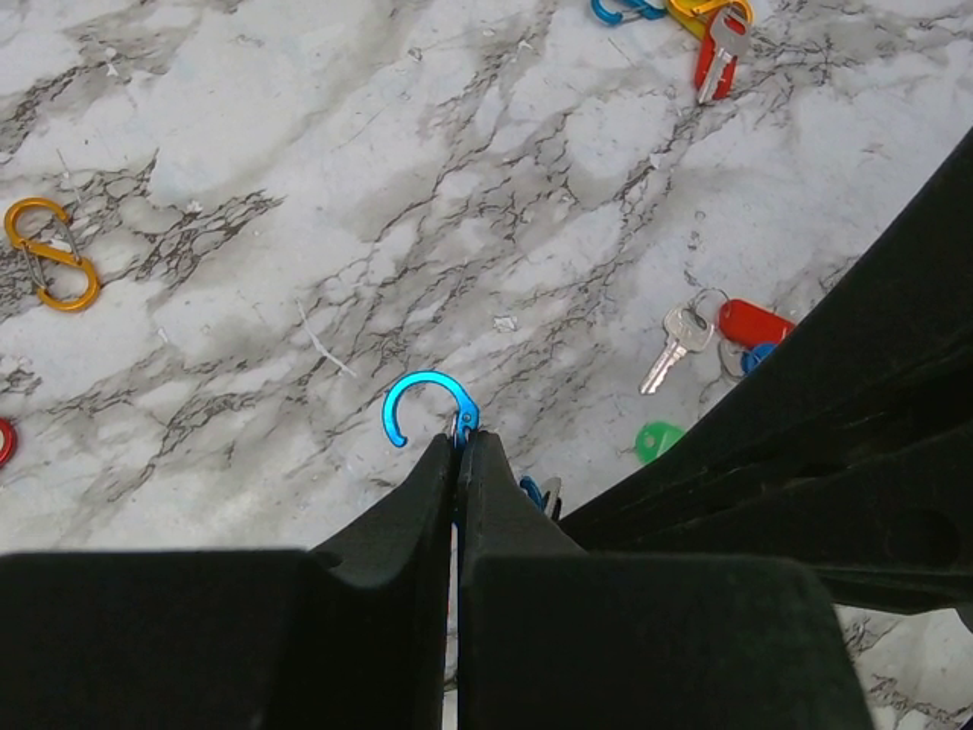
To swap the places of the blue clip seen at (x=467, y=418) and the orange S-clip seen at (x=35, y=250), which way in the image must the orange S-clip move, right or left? right
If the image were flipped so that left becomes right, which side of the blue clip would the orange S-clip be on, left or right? right
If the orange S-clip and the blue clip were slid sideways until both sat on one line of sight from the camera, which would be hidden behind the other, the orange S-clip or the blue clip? the orange S-clip
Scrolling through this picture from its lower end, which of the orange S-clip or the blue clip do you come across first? the blue clip
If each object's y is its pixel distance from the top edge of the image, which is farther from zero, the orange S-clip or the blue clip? the blue clip
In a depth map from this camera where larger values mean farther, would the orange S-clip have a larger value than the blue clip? yes
